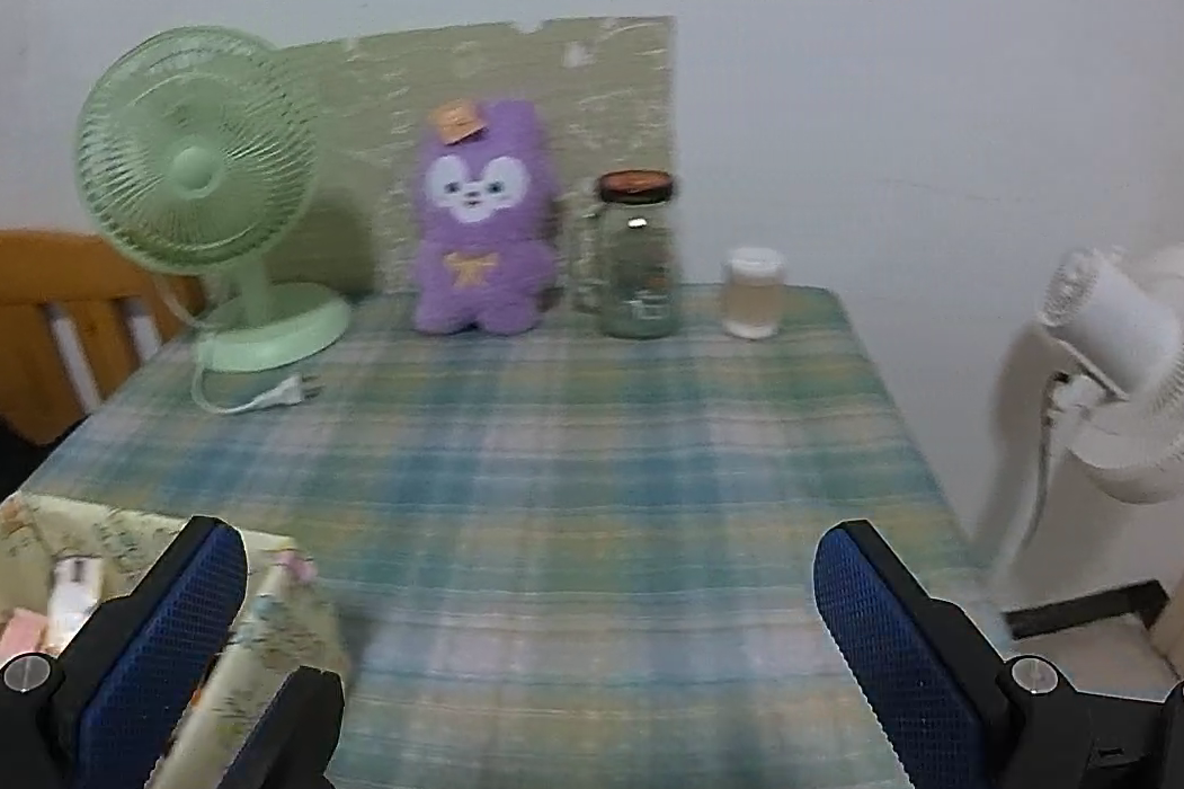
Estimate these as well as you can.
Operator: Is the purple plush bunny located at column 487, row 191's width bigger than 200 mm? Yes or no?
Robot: no
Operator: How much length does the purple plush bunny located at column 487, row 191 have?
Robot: roughly 219 mm
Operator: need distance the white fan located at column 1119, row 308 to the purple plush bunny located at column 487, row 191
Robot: roughly 618 mm
